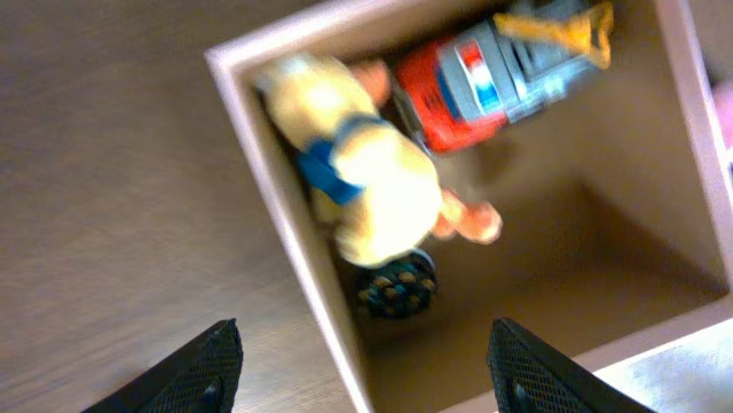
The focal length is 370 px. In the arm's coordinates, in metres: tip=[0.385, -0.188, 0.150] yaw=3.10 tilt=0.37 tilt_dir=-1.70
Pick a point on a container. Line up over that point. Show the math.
Container: at (601, 177)
Spot straight below the gripper: (359, 254)
Offset right in the image ≈ 0.156 m
Offset up in the image ≈ 0.043 m
Image right, in the arm's axes = (cos(yaw), sin(yaw)) = (cos(3.10), sin(3.10)) = (-0.999, 0.042)
Image up, in the arm's axes = (-sin(yaw), cos(yaw)) = (-0.042, -0.999)
Move = offset right · image right + offset up · image up = 0.156 · (-0.999, 0.042) + 0.043 · (-0.042, -0.999) = (-0.158, -0.036) m
Goal = tip + move = (0.385, -0.188) + (-0.158, -0.036) = (0.227, -0.224) m
Length of the move = √((-0.158)² + (-0.036)²) = 0.162 m
Lined up to begin with (within 0.02 m)? 0.162 ≥ 0.02, so no
